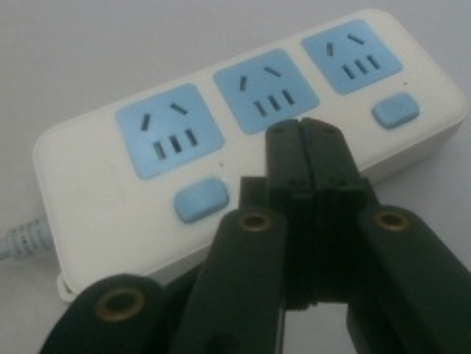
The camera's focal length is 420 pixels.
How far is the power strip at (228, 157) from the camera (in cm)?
16.2
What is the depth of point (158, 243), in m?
0.139
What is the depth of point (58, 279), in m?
0.156
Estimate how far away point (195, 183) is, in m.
0.148
